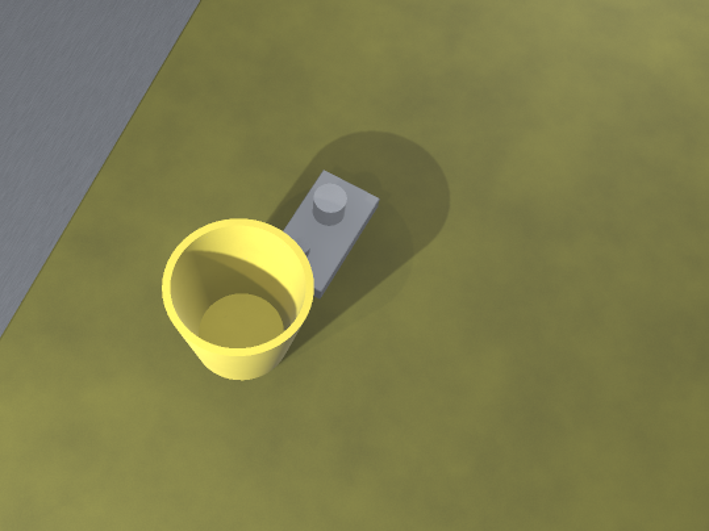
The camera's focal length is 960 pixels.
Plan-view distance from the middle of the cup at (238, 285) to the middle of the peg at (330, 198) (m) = 0.098
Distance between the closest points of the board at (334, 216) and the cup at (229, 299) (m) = 0.014
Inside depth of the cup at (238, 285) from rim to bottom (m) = 0.069
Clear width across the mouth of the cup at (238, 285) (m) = 0.075
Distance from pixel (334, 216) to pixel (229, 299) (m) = 0.084
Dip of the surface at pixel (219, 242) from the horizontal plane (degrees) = 81
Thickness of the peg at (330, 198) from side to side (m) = 0.021
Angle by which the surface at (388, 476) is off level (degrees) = 0
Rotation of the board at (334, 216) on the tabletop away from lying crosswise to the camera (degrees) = 61
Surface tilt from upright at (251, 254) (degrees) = 9
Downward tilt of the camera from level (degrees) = 64
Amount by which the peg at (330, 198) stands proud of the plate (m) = 0.017
